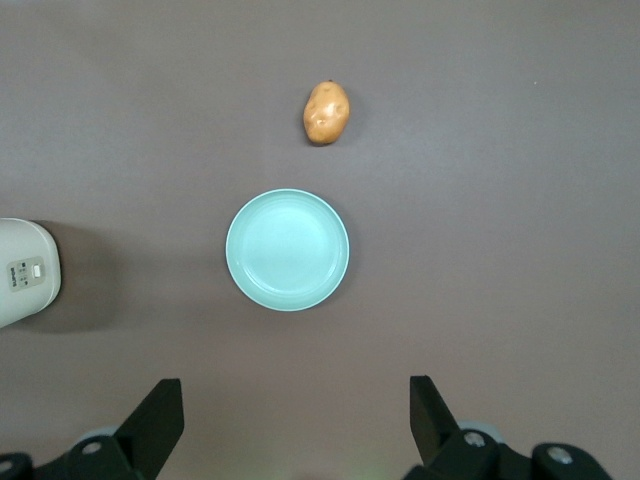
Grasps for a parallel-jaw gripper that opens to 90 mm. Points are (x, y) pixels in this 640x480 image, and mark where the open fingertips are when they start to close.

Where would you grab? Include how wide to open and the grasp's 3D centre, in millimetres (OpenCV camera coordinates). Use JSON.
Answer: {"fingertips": [[301, 105], [352, 125]], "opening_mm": 86, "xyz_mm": [4, -195, 597]}

